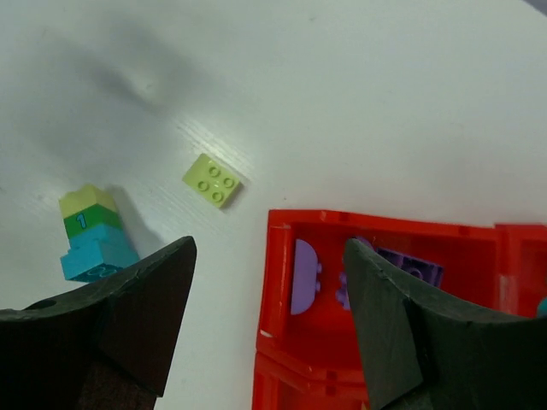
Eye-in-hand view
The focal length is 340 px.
To shift a zoomed-in viewing window from the green lego at <209, 178> over to the pale yellow lego at <77, 201>, would the window move right or left? Left.
If this shot were printed on clear film and looked at from the back, would the pale yellow lego at <77, 201> appear on the right or left of the green lego at <209, 178>? Right.
